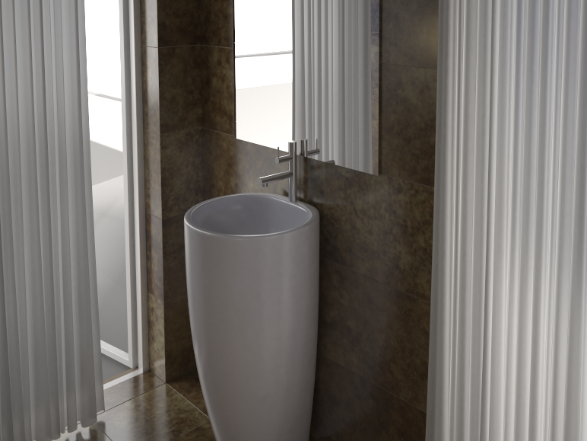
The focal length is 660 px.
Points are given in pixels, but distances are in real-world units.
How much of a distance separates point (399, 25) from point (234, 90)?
0.89m

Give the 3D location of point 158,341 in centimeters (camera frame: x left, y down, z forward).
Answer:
(57, 49, 307)

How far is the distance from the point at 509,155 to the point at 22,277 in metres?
1.73

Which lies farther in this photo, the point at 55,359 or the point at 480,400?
the point at 55,359

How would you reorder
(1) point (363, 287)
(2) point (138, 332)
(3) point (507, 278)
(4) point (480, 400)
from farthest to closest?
(2) point (138, 332), (1) point (363, 287), (4) point (480, 400), (3) point (507, 278)

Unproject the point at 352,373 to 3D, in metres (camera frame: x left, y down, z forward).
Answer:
(-0.21, 0.51, 2.46)

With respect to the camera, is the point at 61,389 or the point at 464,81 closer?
the point at 464,81

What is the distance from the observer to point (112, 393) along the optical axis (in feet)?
9.94

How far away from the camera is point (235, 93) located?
2.60 m

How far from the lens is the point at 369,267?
2.27 m

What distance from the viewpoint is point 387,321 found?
2.27m

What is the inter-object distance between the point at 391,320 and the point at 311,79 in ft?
2.72

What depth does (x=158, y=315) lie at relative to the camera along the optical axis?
3025mm

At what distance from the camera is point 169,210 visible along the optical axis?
9.38 feet

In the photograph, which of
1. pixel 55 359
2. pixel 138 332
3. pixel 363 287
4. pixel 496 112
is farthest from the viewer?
pixel 138 332

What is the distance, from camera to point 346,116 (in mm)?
2170

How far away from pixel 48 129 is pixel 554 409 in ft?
6.01

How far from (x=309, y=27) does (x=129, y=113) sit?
3.30 feet

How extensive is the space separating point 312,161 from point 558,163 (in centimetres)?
93

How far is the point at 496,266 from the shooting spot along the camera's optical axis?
1838mm

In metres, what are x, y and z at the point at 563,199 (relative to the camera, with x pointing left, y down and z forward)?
(-0.67, -0.05, 1.64)

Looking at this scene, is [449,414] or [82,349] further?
[82,349]

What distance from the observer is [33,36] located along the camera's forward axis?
2265 mm
